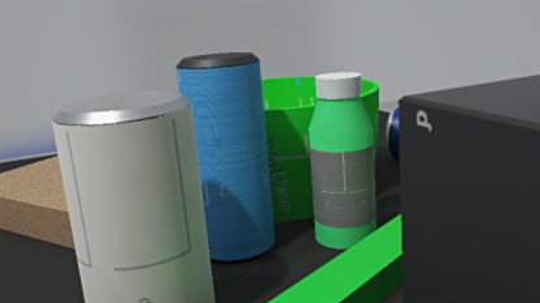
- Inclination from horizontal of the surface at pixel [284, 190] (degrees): 82
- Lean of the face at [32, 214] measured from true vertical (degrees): 0
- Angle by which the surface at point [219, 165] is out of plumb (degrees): 0
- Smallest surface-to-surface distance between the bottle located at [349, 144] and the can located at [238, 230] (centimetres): 3
